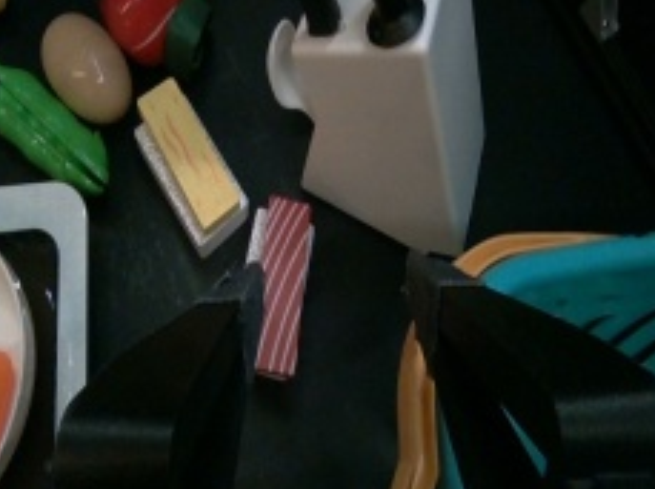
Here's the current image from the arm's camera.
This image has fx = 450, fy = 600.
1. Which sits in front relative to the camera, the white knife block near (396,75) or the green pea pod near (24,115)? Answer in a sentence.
Of the white knife block near (396,75) and the green pea pod near (24,115), the lower depth value goes to the white knife block.
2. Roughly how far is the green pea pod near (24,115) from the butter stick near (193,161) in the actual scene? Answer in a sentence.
The green pea pod near (24,115) and the butter stick near (193,161) sit about 11.0 cm from each other.
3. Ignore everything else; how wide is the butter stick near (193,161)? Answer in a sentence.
A gripper closing on the butter stick near (193,161) needs an opening of about 4.2 cm.
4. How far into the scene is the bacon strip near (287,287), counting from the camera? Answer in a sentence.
The bacon strip near (287,287) appears at a camera distance of 25.5 cm.
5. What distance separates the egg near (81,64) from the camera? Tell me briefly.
The egg near (81,64) sits 27.7 cm from the camera.
